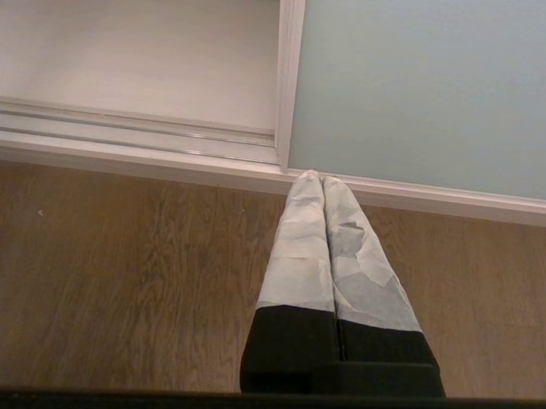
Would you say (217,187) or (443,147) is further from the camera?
(217,187)

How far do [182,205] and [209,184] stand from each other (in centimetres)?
7.1

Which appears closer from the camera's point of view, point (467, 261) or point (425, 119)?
point (425, 119)

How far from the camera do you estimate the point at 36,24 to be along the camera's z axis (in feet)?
2.793

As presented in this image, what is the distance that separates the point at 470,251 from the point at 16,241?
0.903 m

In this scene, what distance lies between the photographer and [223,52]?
842mm

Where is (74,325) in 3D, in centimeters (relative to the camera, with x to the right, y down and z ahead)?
(-35.1, 21.5, 66.1)

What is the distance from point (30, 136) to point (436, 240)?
2.792ft

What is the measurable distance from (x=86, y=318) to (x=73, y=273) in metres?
0.091

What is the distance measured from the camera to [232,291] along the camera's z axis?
69.6 cm

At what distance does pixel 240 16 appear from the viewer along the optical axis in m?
0.889

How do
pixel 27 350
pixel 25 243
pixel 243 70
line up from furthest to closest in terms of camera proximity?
pixel 243 70 → pixel 25 243 → pixel 27 350

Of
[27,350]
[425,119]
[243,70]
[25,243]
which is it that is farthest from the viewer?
[243,70]

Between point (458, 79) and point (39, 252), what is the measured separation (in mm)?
770

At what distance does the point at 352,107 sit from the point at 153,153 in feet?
1.353

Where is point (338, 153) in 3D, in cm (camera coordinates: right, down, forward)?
(11.4, -9.0, 64.7)

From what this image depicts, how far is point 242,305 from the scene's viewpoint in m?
0.686

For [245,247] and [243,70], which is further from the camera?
[243,70]

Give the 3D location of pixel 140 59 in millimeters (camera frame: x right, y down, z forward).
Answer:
(-293, -319, 823)

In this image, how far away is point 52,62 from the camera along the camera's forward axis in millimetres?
809

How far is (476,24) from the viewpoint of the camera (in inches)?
15.93

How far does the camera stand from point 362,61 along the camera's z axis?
46.3 centimetres

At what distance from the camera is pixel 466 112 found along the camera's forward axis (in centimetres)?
52.5
